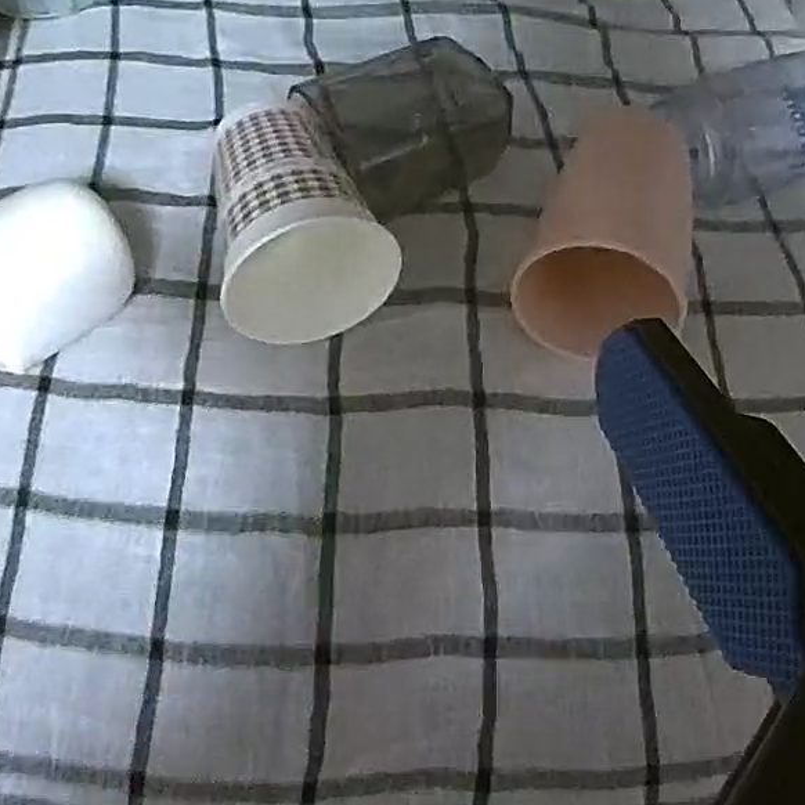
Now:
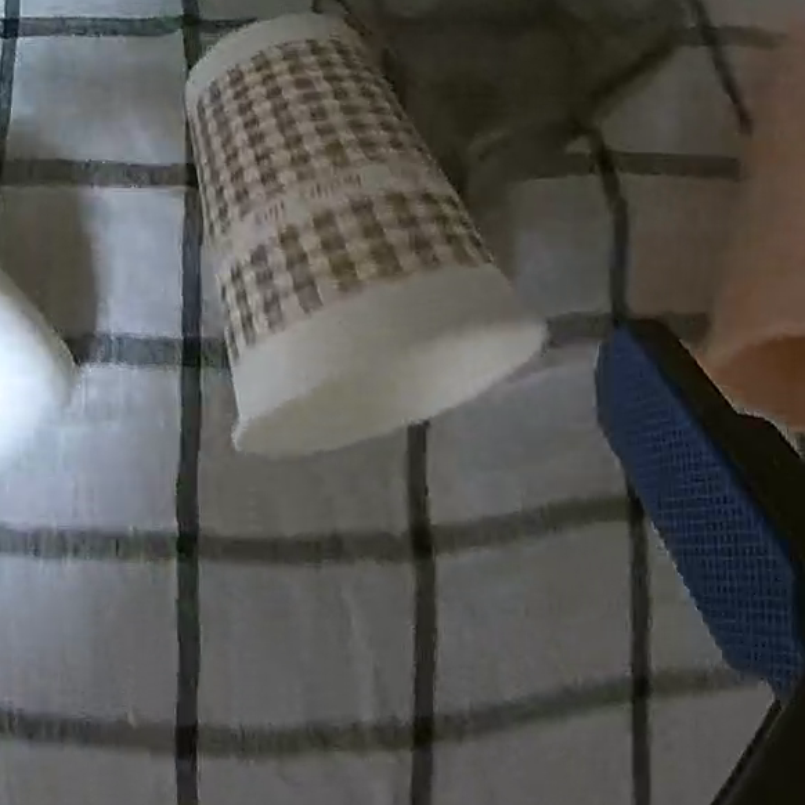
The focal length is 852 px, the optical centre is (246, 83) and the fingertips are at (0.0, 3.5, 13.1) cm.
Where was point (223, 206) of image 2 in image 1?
[227, 185]
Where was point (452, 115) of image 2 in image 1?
[373, 179]
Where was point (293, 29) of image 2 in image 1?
[274, 104]
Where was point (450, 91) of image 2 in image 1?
[373, 168]
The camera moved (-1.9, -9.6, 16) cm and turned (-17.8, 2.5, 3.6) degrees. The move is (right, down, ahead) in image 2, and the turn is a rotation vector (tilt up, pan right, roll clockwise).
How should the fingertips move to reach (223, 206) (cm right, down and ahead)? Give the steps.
In image 1: (227, 185)
Lens distortion: small
With the camera's turn undone = (227, 185) rotated by (17.8, -2.5, -3.6) degrees = (187, -80)
Shift in y = -80 - 206 = -286 px
Pixels from centre = -80 - 83 = -163 px
Depth = (focal length · move down - pixels from centre · move ahead) / shift = (852 · (-9.6) - (-163) · 16) / (-286) = (-8179.2 - (-2608)) / (-286) = -5571.2 / (-286) = 19.5 cm
Right of the camera = (x - centre x) · depth / focal length = (223 - 246) · 19.5 / 852 = -0.5 cm
Down from the camera = (y - centre y) · depth / focal length = (206 - 83) · 19.5 / 852 = 2.8 cm
Offset = (right, down, depth) - fingertips = (-0.5, 2.8, 19.5) - (0.0, 3.5, 13.1) = (-0.5, -0.7, 6.4) cm
Between the fingers? no
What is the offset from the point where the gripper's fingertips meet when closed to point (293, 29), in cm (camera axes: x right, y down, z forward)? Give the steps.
In image 1: (274, 104)
Lens distortion: small
With the camera's turn undone = (274, 104) rotated by (17.8, -2.5, -3.6) degrees = (230, -168)
Shift in y = -168 - 29 = -197 px
Pixels from centre = -168 - 83 = -251 px
Depth = (focal length · move down - pixels from centre · move ahead) / shift = (852 · (-9.6) - (-251) · 16) / (-197) = (-8179.2 - (-4016)) / (-197) = -4163.2 / (-197) = 21.1 cm
Right of the camera = (x - centre x) · depth / focal length = (293 - 246) · 21.1 / 852 = 1.2 cm
Down from the camera = (y - centre y) · depth / focal length = (29 - 83) · 21.1 / 852 = -1.3 cm
Offset = (right, down, depth) - fingertips = (1.2, -1.3, 21.1) - (0.0, 3.5, 13.1) = (1.2, -4.8, 8.0) cm
Between the fingers? no
